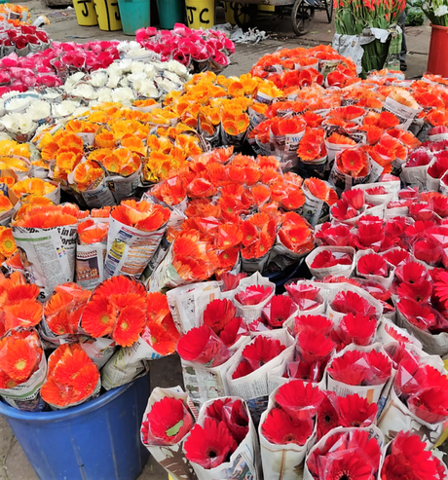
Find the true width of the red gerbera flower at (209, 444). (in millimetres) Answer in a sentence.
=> Measured across, the red gerbera flower at (209, 444) comes to 91 mm.
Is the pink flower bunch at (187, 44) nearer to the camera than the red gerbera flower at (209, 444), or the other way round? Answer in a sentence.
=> Between the red gerbera flower at (209, 444) and the pink flower bunch at (187, 44), the lens is nearest to the red gerbera flower.
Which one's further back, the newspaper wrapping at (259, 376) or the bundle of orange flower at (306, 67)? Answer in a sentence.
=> When the newspaper wrapping at (259, 376) and the bundle of orange flower at (306, 67) are compared by camera distance, the farther is the bundle of orange flower.
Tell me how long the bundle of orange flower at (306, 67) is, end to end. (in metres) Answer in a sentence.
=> The overall length of the bundle of orange flower at (306, 67) works out to 0.490 m.
